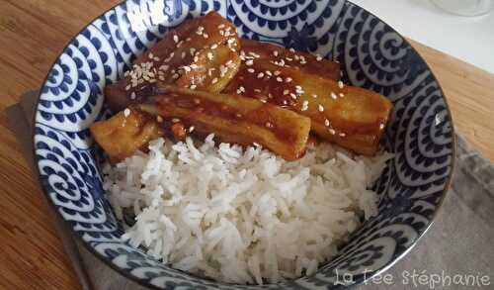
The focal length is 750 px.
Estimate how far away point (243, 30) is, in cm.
34.7
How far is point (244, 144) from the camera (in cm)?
30.1
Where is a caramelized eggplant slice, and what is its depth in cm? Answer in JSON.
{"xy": [234, 120], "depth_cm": 29.7}
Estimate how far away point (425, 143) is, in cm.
28.7
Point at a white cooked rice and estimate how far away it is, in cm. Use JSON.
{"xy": [242, 206], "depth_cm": 28.8}
